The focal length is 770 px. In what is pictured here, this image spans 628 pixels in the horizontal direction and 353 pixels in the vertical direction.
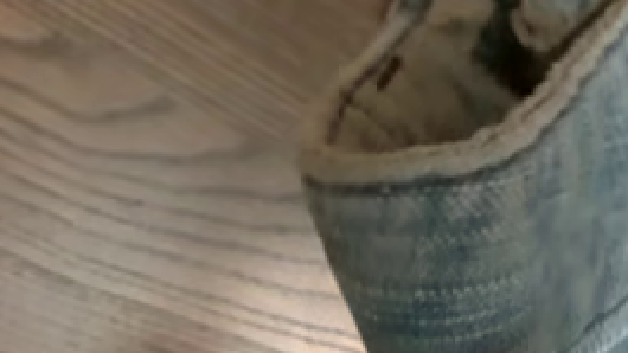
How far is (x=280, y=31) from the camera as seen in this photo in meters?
0.251

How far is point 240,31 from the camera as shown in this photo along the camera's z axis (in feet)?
0.829

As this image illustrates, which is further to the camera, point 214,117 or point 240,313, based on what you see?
point 240,313

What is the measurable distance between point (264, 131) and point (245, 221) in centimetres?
3.3

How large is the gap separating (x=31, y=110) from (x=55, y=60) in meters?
0.019

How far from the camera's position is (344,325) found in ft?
0.933

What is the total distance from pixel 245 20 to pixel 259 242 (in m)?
0.077

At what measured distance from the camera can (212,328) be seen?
0.290m

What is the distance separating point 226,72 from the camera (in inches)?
10.15

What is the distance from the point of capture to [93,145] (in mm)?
271

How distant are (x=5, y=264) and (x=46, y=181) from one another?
0.035m

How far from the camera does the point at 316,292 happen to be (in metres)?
0.281

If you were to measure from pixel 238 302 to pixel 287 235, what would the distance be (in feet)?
0.104

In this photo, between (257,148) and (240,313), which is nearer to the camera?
(257,148)

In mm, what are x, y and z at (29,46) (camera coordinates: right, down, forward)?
(-88, -41, 262)

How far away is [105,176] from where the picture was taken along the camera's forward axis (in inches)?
10.80

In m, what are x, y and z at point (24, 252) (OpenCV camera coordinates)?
(-0.097, 0.026, 0.286)

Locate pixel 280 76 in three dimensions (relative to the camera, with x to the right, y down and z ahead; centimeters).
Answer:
(-1.0, -3.2, 25.6)

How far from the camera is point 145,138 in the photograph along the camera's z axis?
0.880 ft
